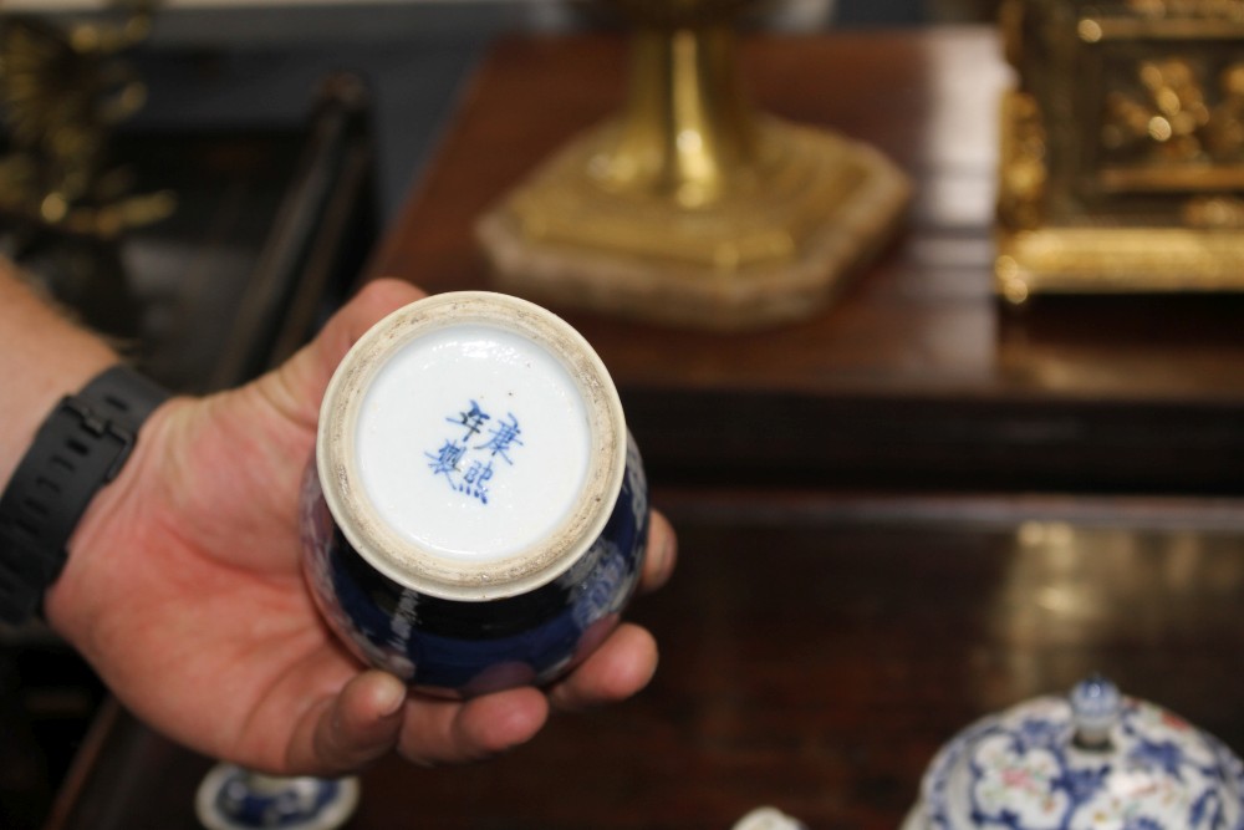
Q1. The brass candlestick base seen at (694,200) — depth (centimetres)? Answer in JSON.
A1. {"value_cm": 94.9}

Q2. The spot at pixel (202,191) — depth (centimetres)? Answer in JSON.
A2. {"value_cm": 114.5}

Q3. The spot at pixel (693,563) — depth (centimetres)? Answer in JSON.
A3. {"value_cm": 83.4}

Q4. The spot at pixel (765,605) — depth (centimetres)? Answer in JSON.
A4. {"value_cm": 80.7}

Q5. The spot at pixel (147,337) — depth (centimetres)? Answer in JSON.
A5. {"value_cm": 98.0}

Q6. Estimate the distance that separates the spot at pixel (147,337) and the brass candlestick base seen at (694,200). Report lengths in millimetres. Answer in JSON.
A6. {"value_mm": 233}

